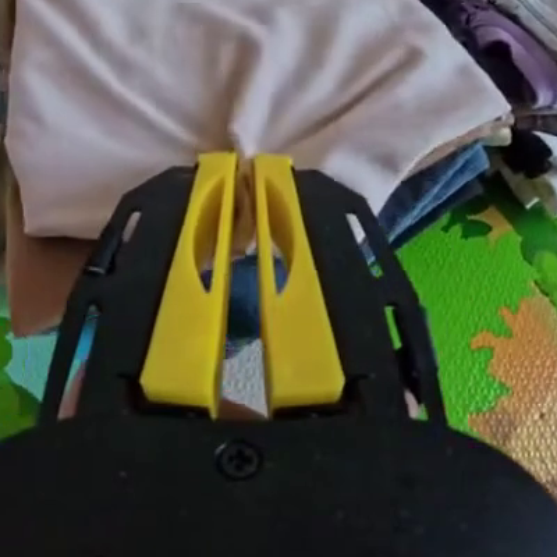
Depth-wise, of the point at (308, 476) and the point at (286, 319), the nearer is the point at (308, 476).
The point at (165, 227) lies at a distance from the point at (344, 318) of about 4.6 centimeters.
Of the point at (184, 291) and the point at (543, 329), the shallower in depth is the point at (184, 291).
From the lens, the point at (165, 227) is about 9.1 centimeters away.
